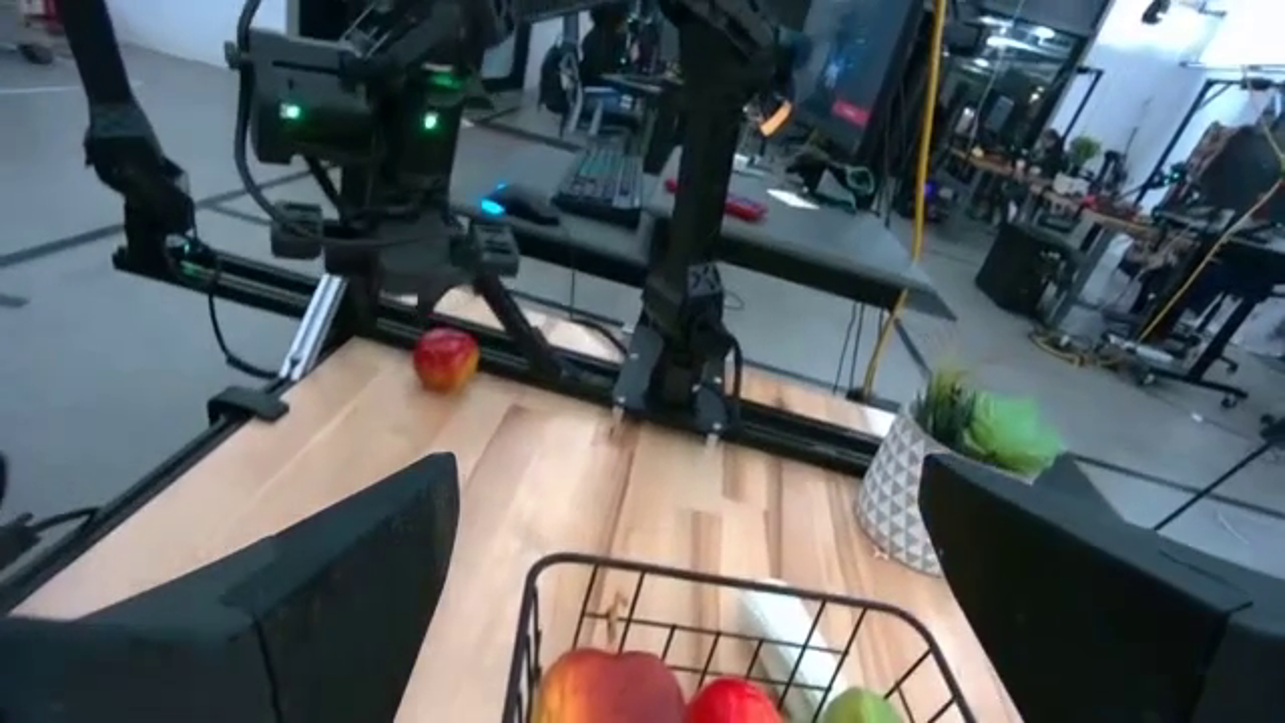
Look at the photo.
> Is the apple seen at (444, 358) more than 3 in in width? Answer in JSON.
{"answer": false}
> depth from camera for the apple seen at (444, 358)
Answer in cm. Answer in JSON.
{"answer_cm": 64.5}
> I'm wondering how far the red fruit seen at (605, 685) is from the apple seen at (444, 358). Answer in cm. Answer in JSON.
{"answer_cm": 44.3}
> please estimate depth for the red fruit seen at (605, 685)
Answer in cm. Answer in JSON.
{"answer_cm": 26.4}
